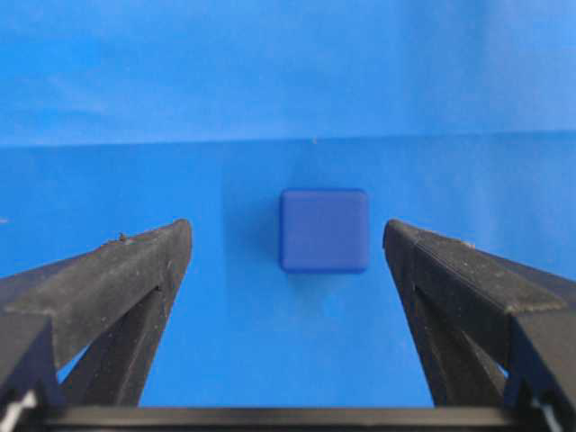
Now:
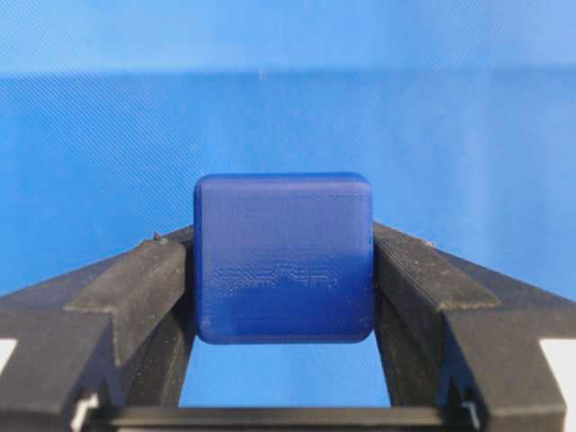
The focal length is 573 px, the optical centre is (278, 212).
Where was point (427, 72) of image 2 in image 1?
[442, 136]
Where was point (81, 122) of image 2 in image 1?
[171, 176]
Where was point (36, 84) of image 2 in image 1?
[137, 146]
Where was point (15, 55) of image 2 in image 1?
[122, 124]
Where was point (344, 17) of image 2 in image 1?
[376, 94]
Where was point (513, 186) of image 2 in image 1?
[512, 226]
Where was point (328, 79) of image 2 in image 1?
[364, 142]
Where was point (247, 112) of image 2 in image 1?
[301, 167]
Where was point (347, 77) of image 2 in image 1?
[379, 141]
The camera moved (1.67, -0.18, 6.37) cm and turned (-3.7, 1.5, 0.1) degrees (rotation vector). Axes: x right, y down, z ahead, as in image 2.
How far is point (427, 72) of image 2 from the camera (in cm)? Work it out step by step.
In image 1: (442, 136)
Lens distortion: small
Corrected for the turn = (442, 136) rotated by (3.7, -1.5, -0.1) degrees = (427, 98)
Parallax in y = 98 - 72 = 26 px
Pixels from centre = 98 - 212 = -114 px
Depth = (focal length × move down - pixels from centre × move ahead) / parallax = (573 × (-0.18) - (-114) × 6.37) / 26 = (-103.14 - (-726.18)) / 26 = 623.04 / 26 = 24.0 cm
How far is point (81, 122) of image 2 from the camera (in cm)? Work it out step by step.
In image 1: (171, 176)
Lens distortion: small
Corrected for the turn = (171, 176) rotated by (3.7, -1.5, -0.1) degrees = (155, 139)
Parallax in x = 155 - 81 = 74 px
Pixels from centre = 155 - 278 = -123 px
Depth = (focal length × move right - pixels from centre × move ahead) / parallax = (573 × 1.67 - (-123) × 6.37) / 74 = (956.91 - (-783.51)) / 74 = 1740.42 / 74 = 23.5 cm
